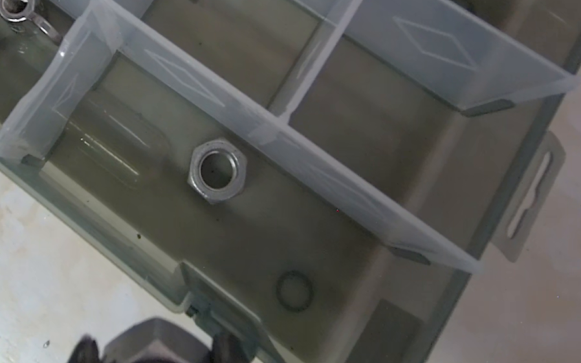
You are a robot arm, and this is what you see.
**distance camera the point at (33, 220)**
17.4 cm

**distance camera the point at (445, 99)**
21.9 cm

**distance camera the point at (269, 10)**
20.2 cm

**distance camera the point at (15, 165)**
13.4 cm

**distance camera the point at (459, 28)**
16.8 cm

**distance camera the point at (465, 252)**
17.0 cm

